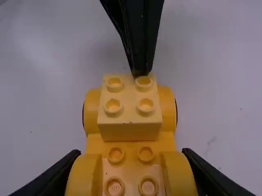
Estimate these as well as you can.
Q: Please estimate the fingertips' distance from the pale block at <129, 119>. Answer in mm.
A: Approx. 30 millimetres.
